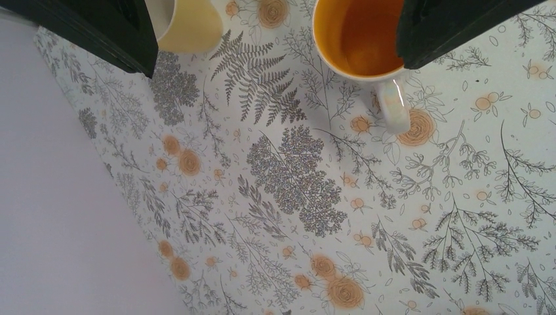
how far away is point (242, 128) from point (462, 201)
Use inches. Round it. About 11 inches.
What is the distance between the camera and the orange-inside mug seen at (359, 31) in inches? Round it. It's 12 inches away.
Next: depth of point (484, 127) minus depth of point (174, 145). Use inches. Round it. -6 inches.
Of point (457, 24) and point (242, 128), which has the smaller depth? Point (457, 24) sits closer.
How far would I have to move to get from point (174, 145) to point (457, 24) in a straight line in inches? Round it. Roughly 16 inches.
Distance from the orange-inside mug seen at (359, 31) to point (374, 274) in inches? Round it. approx 11 inches
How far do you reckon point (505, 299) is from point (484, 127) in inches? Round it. The distance is about 7 inches.
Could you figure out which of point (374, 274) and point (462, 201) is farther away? Point (374, 274) is the more distant one.
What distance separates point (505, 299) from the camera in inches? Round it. About 11 inches.
